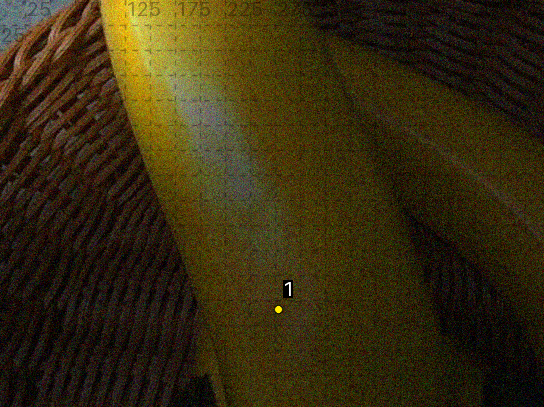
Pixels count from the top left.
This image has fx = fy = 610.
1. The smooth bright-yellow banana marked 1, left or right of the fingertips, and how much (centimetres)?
Left by 0.8 cm
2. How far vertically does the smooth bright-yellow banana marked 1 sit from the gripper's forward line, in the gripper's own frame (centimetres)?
Up by 1.8 cm
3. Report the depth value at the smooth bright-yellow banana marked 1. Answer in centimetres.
9.0 cm
